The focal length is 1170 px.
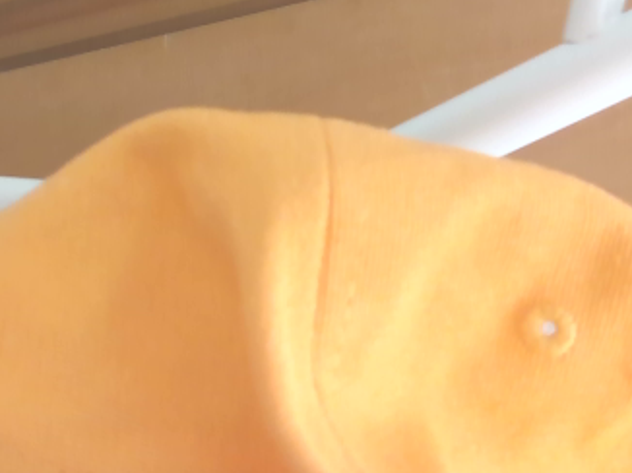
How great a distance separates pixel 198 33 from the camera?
1.698m

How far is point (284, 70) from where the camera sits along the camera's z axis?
65.24 inches

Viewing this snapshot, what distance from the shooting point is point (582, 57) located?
0.933 feet

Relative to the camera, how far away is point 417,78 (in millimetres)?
1598

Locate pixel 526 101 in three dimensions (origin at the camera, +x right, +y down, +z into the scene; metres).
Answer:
(0.051, -0.033, 0.288)

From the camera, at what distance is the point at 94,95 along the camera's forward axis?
1.754 meters

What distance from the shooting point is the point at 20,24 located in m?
1.811

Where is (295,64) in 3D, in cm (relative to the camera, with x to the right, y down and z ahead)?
(-2.8, -24.3, 165.0)

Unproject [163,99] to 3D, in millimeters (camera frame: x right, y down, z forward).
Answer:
(-224, -202, 1718)

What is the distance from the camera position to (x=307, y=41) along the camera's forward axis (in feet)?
5.394

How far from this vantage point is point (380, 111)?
5.304 ft

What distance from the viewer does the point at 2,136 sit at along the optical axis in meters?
1.808
